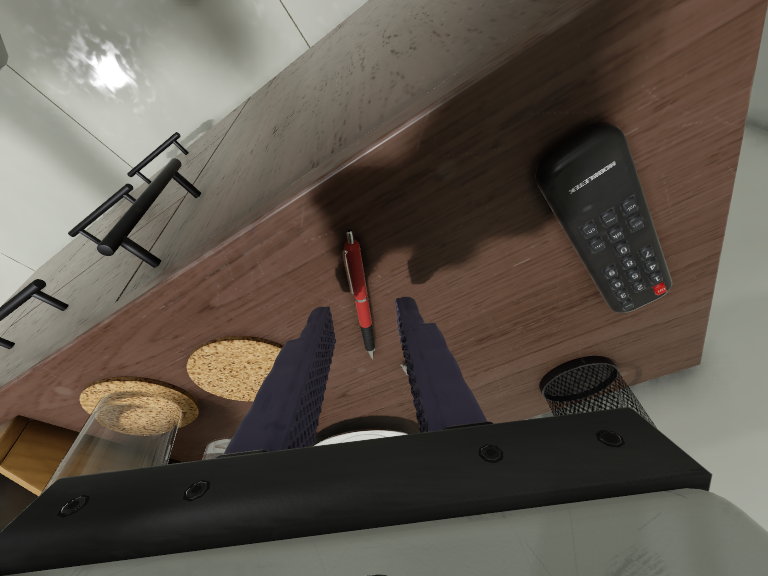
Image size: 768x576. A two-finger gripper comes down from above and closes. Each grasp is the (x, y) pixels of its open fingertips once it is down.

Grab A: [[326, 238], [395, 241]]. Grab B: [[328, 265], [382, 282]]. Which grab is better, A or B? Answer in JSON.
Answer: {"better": "B", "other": "off_balance"}

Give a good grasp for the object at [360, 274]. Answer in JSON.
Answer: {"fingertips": [[341, 305], [383, 300]]}

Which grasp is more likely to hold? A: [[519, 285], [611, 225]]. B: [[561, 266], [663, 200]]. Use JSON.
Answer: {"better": "B", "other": "finger_hits_object"}

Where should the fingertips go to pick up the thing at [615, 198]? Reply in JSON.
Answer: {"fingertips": [[559, 260], [661, 202]]}

